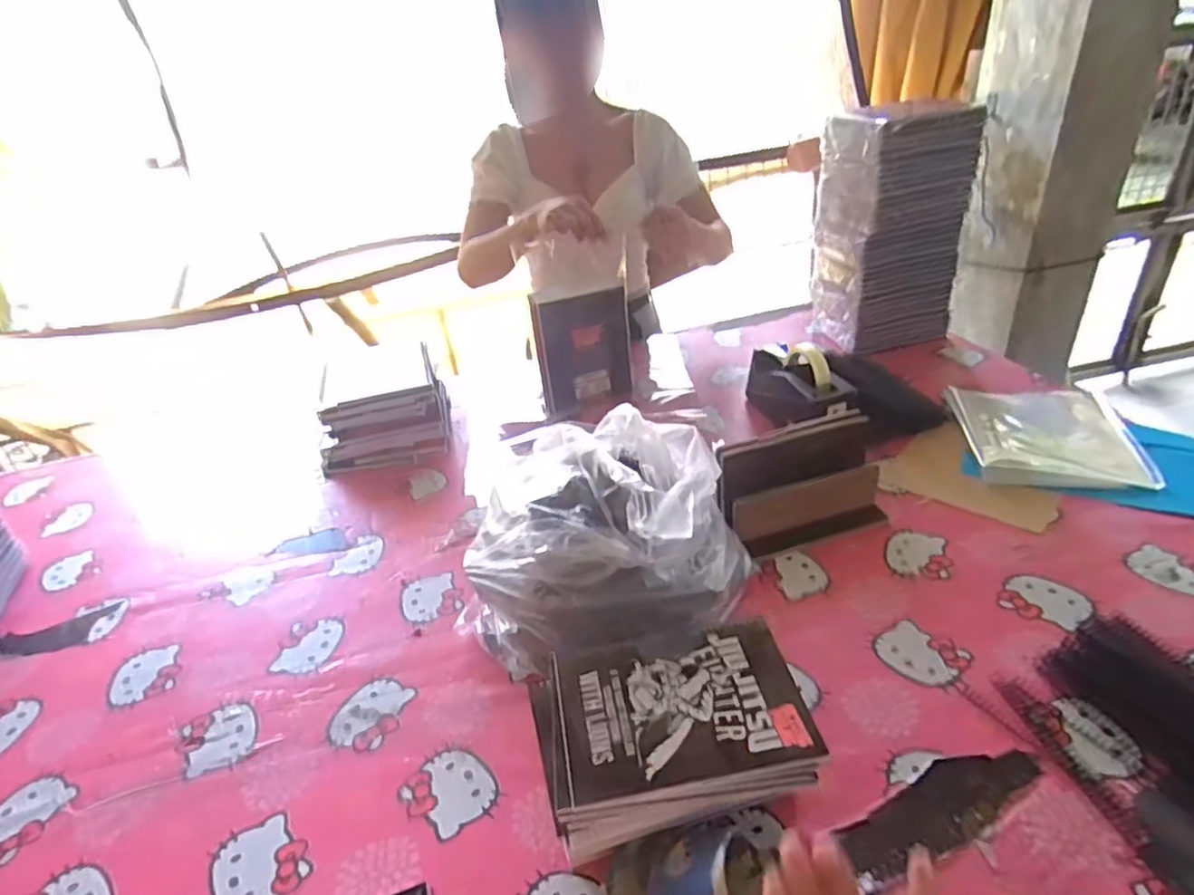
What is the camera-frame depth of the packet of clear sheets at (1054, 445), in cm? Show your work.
Edge pixels: (945, 393), (1163, 486)
Physical size across the line of sight ≈ 33.6 cm
Size in pixels = √((1163 − 945)² + (486 − 393)²) = 237 px
Focal length ≈ 670 px
Depth = focal length × physical size / size in pixels = 670 × 33.6 / 237 = 95.0 cm
